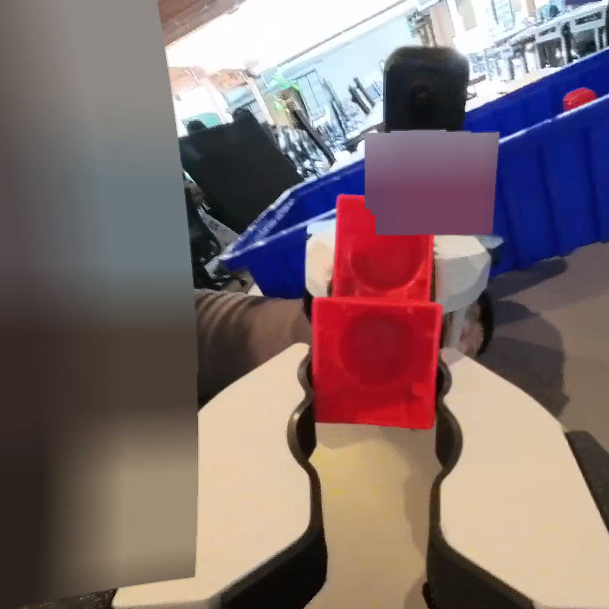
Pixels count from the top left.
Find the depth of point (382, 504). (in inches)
8.4 in
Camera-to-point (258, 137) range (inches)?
61.2 in
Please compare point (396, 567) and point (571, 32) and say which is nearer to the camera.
point (396, 567)
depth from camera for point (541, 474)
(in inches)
2.8 in
